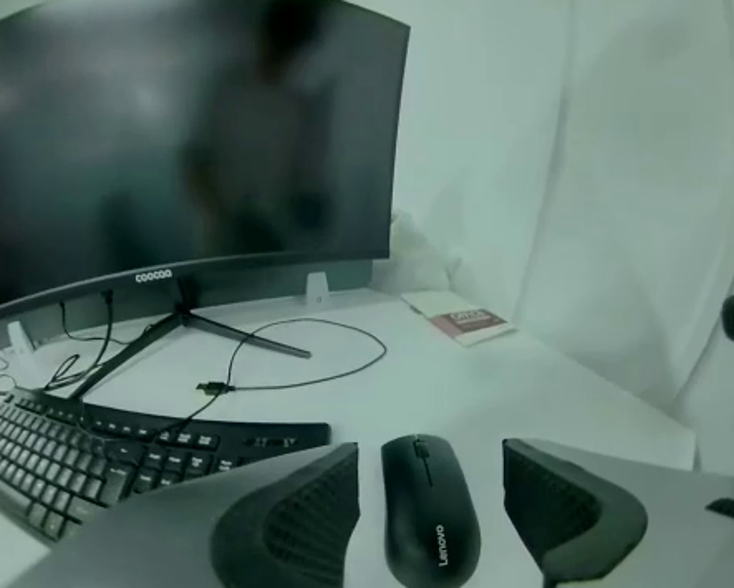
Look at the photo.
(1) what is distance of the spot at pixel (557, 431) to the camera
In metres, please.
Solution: 0.187 m
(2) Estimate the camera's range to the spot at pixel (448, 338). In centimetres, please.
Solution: 36.9 cm
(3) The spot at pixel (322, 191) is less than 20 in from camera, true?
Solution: yes
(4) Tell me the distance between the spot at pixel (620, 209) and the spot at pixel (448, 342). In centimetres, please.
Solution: 33.7 cm
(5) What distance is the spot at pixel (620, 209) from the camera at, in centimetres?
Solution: 24.1 cm
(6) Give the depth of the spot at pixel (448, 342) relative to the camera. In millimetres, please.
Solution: 361 mm
